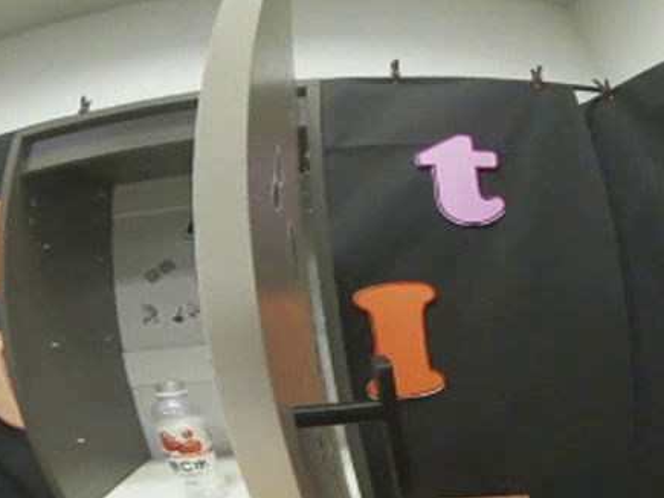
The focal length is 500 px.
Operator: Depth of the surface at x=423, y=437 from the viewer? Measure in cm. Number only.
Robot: 103.4
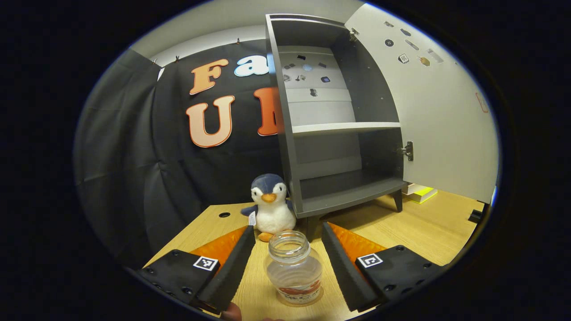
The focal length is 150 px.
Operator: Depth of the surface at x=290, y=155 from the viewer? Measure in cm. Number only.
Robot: 28.9
